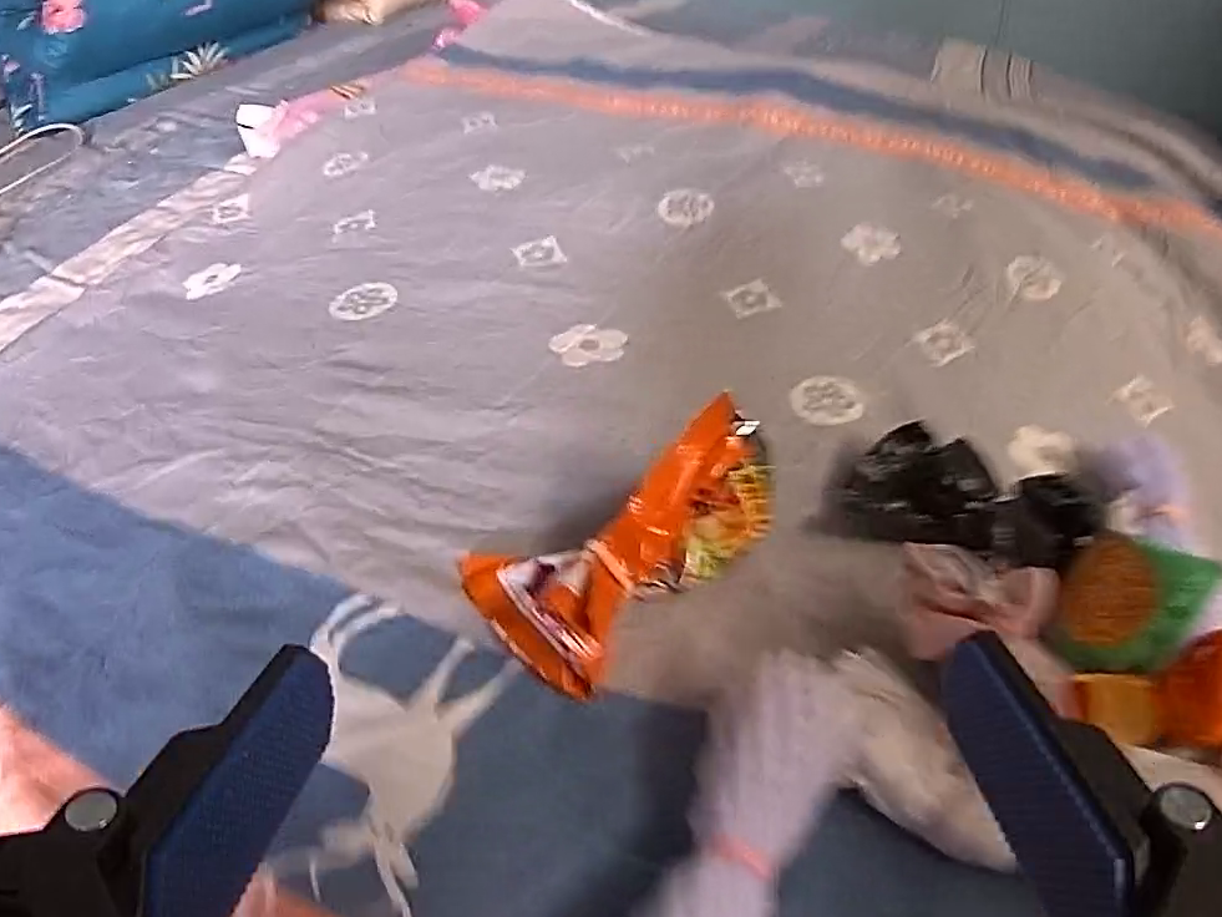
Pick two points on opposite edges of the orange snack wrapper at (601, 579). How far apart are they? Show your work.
Actual size: about 13.2 cm
Endpoints: (503, 642), (769, 473)
Size in pixels = sqrt((769 - 503)^2 + (642 - 473)^2) = 315 px
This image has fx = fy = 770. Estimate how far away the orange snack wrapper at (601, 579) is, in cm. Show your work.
Depth = focal length * actual size / size in pixels = 770 * 13.2 / 315 = 32.3 cm
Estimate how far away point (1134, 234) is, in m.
0.60
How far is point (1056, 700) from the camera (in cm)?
24.5
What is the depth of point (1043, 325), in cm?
49.0
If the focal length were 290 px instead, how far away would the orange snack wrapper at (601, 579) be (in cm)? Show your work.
Depth = focal length * actual size / size in pixels = 290 * 13.2 / 315 = 12.2 cm
